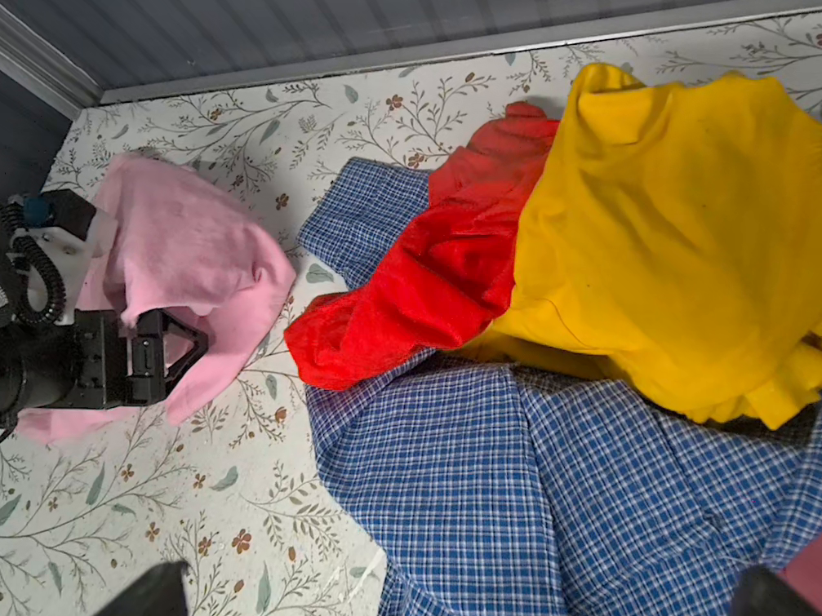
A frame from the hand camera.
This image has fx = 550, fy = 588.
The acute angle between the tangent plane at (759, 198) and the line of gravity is 62 deg.
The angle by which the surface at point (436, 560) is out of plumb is 83 deg.
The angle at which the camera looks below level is 57 deg.
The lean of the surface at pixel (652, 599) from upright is 72 deg.
